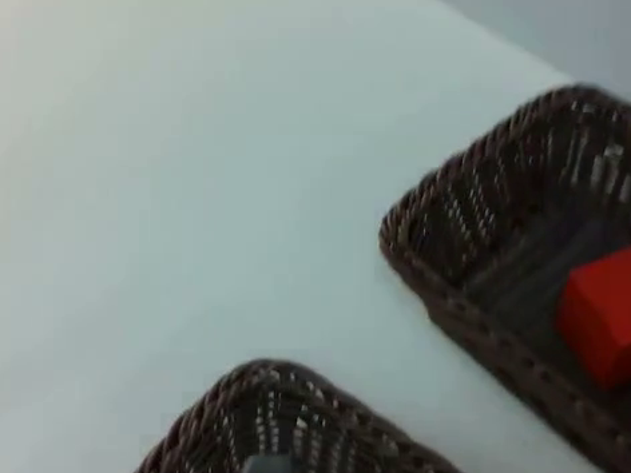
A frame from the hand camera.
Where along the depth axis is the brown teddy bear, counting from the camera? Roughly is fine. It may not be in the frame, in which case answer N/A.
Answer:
N/A
